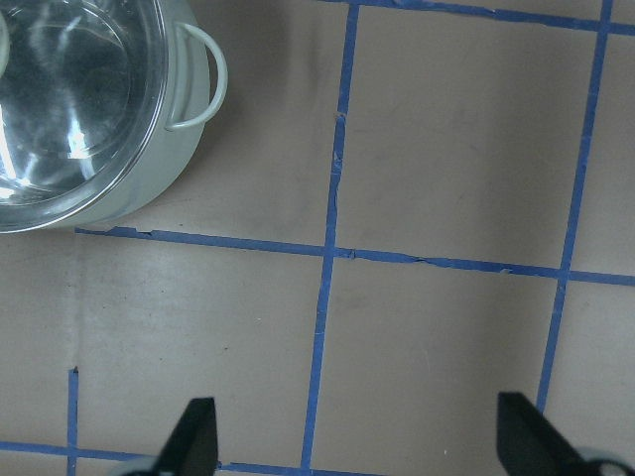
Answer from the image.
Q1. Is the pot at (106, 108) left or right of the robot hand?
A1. left

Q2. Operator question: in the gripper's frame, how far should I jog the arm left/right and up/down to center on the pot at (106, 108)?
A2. 193 millimeters to the left / 141 millimeters up

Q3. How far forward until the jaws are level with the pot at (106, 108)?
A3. roughly 246 millimeters

